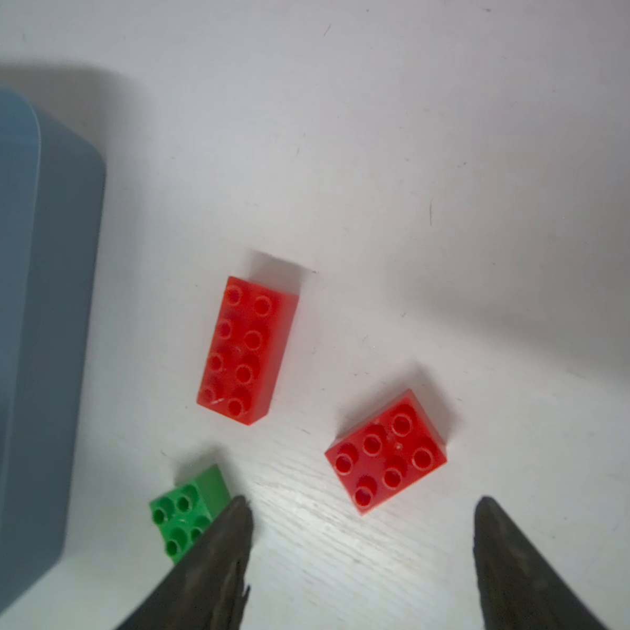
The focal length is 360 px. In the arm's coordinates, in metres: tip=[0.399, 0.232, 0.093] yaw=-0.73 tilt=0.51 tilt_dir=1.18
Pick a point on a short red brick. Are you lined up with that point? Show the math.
Short red brick: at (386, 451)
Spot straight below the gripper: (384, 439)
Error right in the image ≈ 0.000 m
Error up in the image ≈ -0.006 m
Image right, in the arm's axes = (cos(yaw), sin(yaw)) = (cos(-0.73), sin(-0.73)) = (0.745, -0.667)
Image up, in the arm's axes = (-sin(yaw), cos(yaw)) = (0.667, 0.745)
Move = error right × image right + error up × image up = 0.000 × (0.745, -0.667) + (-0.006) × (0.667, 0.745) = (-0.004, -0.004) m
Goal = tip + move = (0.399, 0.232) + (-0.004, -0.004) = (0.395, 0.228) m
Length of the move = √((-0.004)² + (-0.004)²) = 0.006 m
Lined up (within 0.02 m)? 0.006 < 0.02, so yes
